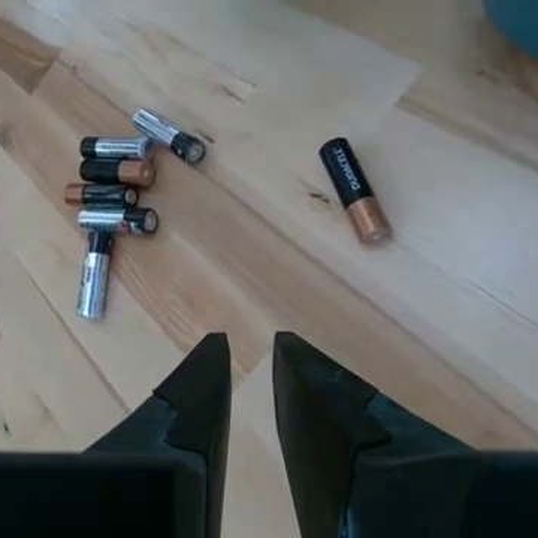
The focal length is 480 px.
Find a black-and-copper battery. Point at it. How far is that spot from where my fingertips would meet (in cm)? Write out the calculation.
Where the fingertips would meet: at (248, 357), depth ≈ 10.9 cm
Black-and-copper battery: at (348, 178), depth ≈ 20.8 cm
Forward = object depth - fingertip depth = 20.8 - 10.9 = 9.9 cm
Right of the fingertips ≈ 5.3 cm
Down from the fingertips ≈ -6.0 cm
Straight-line distance = √(forward² + right² + down²) = √(9.9² + 5.3² + (-6.0)²) = 12.7 cm
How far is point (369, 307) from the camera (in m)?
0.20
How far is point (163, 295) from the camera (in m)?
0.26
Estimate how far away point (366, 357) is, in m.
0.20
